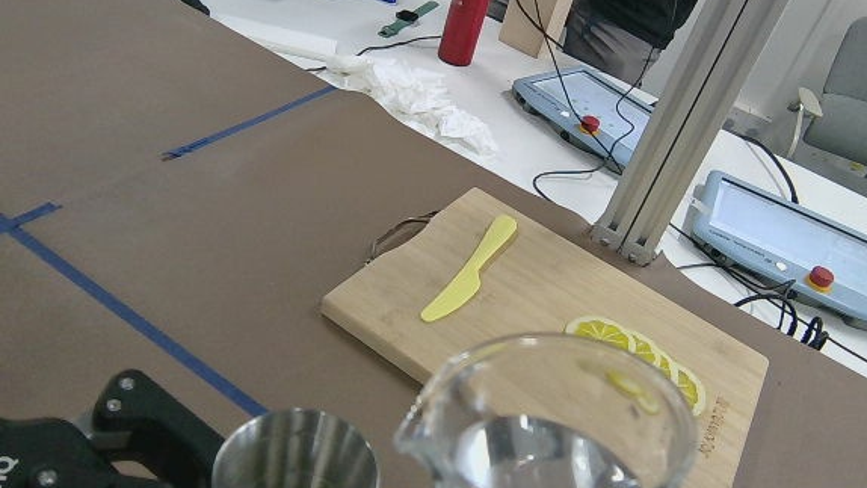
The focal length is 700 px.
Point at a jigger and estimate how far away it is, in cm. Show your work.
Pixel: (296, 472)
Edges: (213, 478), (378, 478)
Apparent size = 378 − 213 = 165 px
Real size ≈ 5.0 cm
Distance from the camera = focal length × real size ÷ apparent size = 700 × 5.0 ÷ 165 = 21.2 cm
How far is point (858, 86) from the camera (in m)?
2.104
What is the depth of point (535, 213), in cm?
73.8
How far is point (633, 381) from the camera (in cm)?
14.0
